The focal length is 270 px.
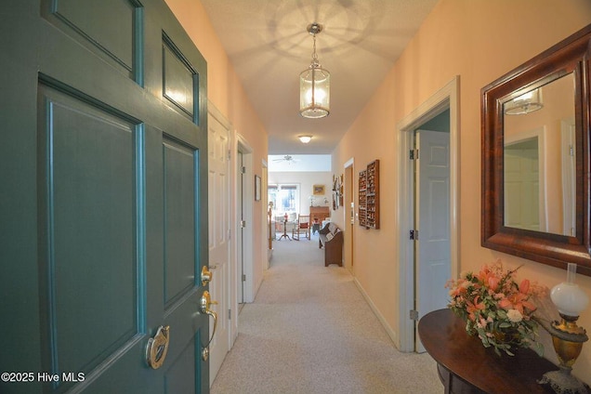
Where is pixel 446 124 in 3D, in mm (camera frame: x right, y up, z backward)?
(1601, 763, -2817)

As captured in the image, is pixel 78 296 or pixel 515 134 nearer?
pixel 78 296

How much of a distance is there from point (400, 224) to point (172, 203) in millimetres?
1966

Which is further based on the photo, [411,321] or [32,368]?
[411,321]

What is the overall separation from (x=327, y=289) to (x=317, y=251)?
2966mm

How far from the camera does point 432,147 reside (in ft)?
7.64

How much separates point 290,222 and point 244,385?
335 inches

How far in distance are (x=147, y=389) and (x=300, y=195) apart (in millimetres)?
10458

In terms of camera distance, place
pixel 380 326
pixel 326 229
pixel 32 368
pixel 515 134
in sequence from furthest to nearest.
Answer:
1. pixel 326 229
2. pixel 380 326
3. pixel 515 134
4. pixel 32 368

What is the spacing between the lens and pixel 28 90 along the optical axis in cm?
41

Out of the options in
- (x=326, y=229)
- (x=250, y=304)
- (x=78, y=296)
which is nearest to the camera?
(x=78, y=296)

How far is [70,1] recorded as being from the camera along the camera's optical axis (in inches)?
19.8

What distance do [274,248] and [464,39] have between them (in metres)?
6.59

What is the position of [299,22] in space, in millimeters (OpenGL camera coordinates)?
(29, 1203, -1835)

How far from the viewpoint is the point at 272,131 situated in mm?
4795

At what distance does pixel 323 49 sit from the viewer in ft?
7.12

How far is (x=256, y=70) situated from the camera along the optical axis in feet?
8.34

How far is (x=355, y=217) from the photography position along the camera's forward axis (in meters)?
4.19

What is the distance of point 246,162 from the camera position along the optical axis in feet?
11.5

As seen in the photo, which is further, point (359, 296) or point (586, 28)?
point (359, 296)

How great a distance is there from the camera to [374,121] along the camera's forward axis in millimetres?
3143

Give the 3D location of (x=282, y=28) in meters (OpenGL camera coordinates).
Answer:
(-0.09, 1.21, -1.90)

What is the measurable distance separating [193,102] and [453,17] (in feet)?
5.03
